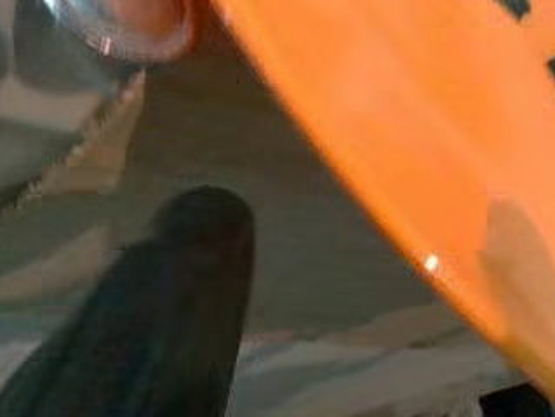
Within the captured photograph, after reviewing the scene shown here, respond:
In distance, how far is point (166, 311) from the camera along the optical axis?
72mm

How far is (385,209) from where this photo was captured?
0.292 ft

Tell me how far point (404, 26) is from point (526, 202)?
41 millimetres

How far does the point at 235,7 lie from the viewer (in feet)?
0.276

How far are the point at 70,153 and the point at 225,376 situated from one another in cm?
5.8

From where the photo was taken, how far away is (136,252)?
0.270 feet

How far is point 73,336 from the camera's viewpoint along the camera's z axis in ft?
0.229

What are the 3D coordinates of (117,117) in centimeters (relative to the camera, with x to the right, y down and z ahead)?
(-2.6, -1.5, 12.0)

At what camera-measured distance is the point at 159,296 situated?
0.073 meters

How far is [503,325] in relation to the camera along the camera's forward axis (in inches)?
3.56

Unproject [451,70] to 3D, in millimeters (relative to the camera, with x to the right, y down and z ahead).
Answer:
(35, -28, 138)

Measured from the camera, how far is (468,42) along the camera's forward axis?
0.151 metres

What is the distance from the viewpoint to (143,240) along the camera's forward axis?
0.282ft

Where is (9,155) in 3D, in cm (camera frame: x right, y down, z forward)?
(-4.6, -0.9, 13.0)
